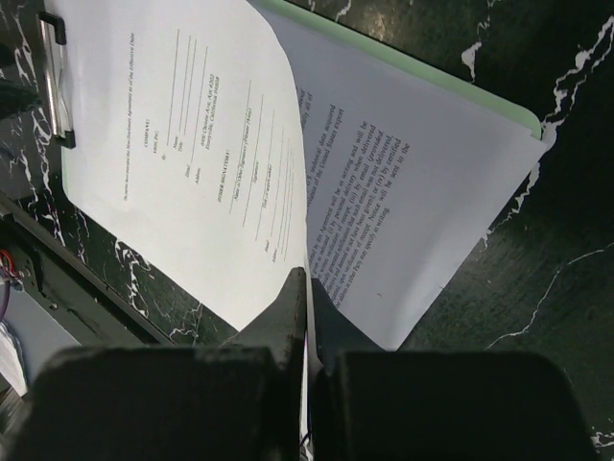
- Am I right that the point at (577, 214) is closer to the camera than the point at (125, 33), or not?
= Yep
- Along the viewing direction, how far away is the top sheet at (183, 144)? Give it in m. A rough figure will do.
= 0.24
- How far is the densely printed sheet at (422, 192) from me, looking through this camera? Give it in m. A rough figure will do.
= 0.17
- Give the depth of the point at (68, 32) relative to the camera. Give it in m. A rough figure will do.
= 0.25
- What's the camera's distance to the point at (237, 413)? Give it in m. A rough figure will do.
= 0.03
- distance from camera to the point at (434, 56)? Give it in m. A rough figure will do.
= 0.14
